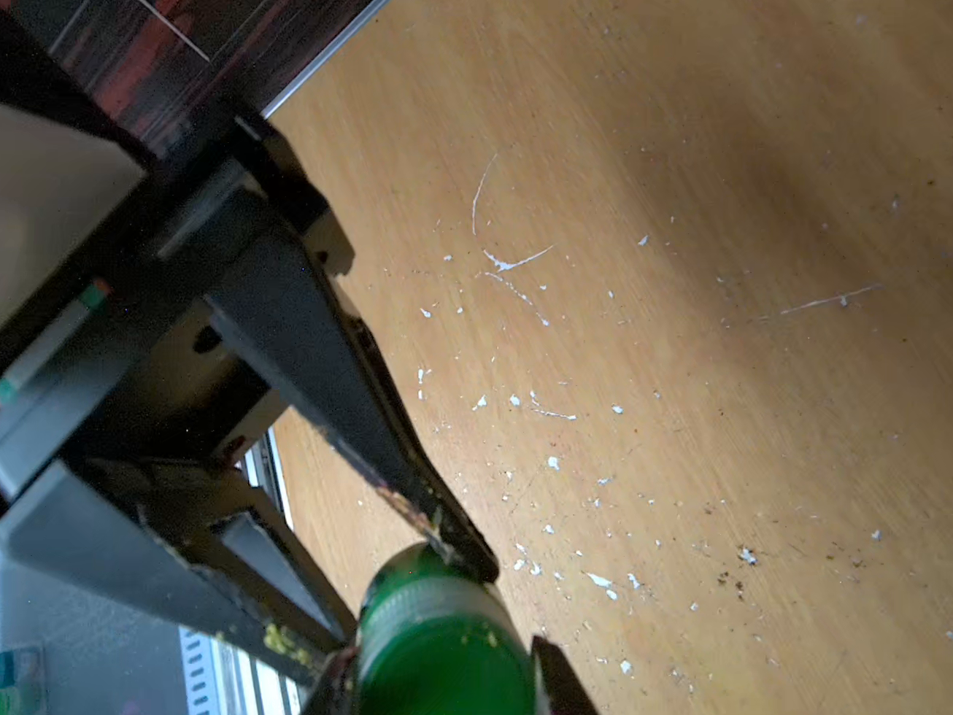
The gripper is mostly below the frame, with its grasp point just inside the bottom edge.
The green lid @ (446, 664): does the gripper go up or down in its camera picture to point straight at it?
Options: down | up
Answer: up
